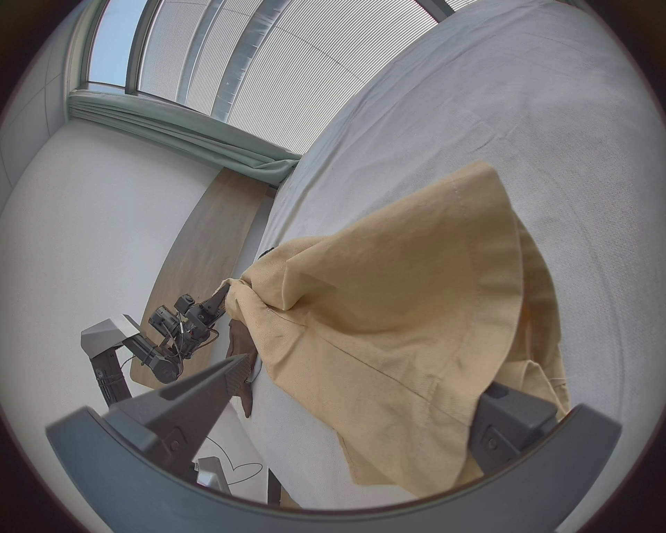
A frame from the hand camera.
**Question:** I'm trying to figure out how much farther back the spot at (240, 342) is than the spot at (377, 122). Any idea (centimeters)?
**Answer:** 11.0 cm

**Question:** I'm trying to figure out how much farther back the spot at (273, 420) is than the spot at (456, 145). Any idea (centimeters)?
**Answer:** 11.6 cm

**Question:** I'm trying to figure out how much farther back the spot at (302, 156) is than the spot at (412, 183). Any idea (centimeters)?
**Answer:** 88.6 cm

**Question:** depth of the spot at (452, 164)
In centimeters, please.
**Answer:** 15.5 cm

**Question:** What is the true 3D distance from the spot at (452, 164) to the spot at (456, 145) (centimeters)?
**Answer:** 3.1 cm

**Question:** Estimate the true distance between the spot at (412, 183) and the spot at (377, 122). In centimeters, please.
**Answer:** 28.4 cm

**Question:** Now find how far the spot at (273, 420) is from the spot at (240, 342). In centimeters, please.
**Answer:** 25.7 cm

